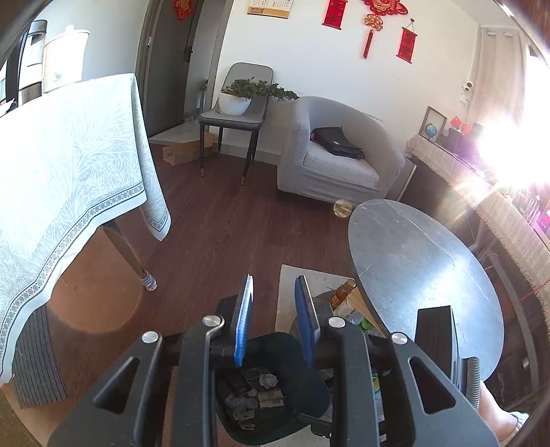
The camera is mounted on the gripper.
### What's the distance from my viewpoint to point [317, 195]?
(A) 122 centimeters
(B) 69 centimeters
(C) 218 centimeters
A

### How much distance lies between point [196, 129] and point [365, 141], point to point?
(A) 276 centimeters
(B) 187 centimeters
B

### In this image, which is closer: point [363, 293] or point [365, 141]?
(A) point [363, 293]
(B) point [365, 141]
A

